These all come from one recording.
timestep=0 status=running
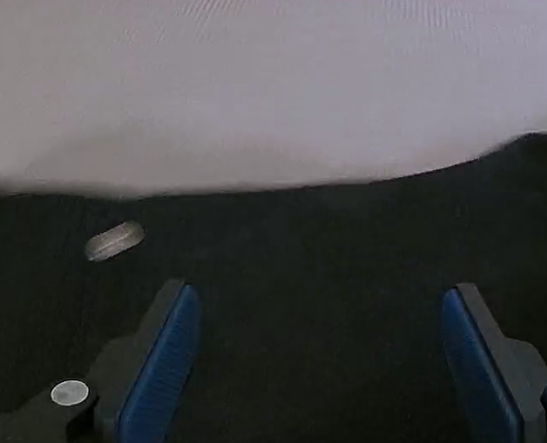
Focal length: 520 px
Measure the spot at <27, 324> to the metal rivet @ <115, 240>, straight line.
4.3 centimetres.
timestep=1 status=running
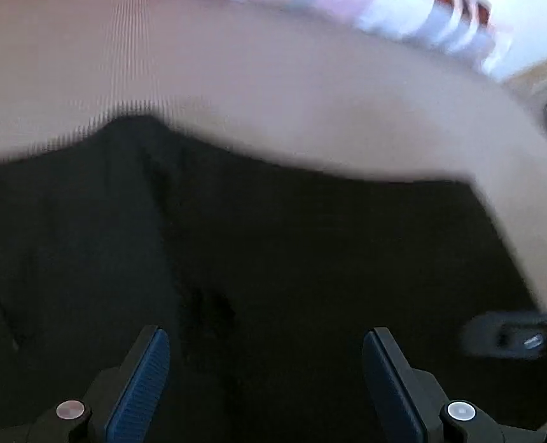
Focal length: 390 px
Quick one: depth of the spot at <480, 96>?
53.7 centimetres.
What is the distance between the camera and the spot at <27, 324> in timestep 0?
15.7 centimetres.
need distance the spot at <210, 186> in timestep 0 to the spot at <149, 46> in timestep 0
12.4 centimetres.
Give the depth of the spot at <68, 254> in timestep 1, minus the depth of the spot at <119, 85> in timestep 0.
-11.8 centimetres.
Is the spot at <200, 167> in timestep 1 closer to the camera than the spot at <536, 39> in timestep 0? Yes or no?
Yes.
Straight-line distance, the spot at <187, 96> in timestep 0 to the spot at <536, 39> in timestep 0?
25.1 centimetres.
